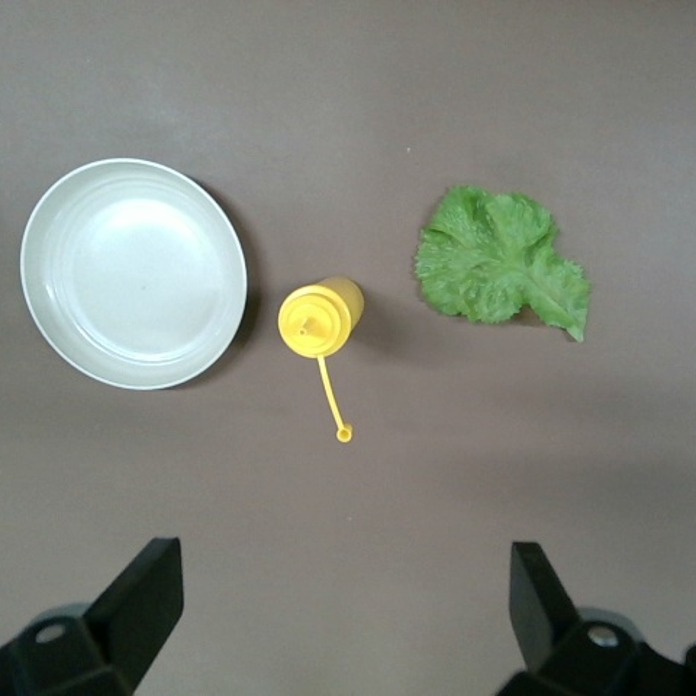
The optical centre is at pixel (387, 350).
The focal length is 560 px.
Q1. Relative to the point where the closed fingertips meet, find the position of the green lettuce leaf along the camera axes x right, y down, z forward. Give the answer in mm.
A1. (97, -136, 316)

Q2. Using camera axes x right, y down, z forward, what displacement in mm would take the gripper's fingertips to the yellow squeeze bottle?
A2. (-33, -80, 190)

